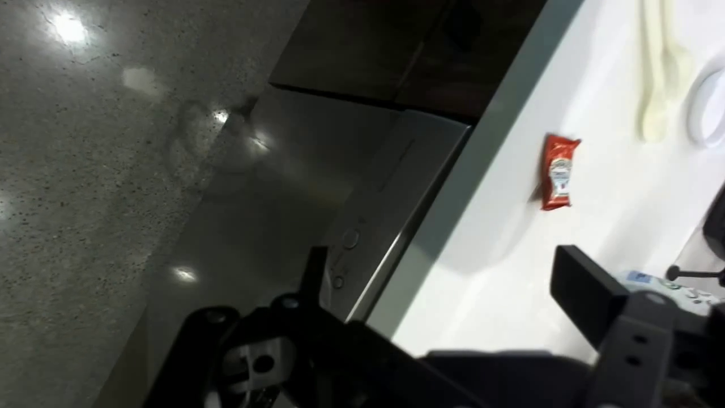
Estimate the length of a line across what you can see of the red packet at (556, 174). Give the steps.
True size ≈ 6.3 cm
Endpoints: (550, 209), (563, 136)
Size in the image = √((563 - 550)² + (209 - 136)²) = 74 px
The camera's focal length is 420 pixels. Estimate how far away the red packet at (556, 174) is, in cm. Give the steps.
Distance = focal length · true size / size in the image = 420 · 6.3 / 74 = 35.8 cm
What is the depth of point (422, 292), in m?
0.339
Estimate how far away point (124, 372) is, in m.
0.914
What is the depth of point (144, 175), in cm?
99.9
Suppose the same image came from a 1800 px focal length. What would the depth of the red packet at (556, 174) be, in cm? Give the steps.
Distance = focal length · true size / size in the image = 1800 · 6.3 / 74 = 153.2 cm
